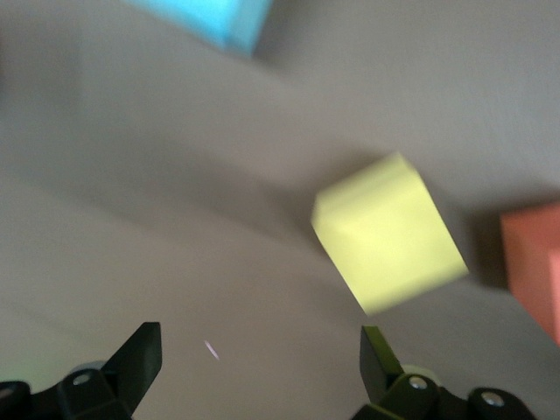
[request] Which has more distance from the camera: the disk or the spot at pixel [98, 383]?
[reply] Not in the image.
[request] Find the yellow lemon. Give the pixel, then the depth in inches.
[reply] Not in view.
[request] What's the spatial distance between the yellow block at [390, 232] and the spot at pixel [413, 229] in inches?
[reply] 0.5 inches.
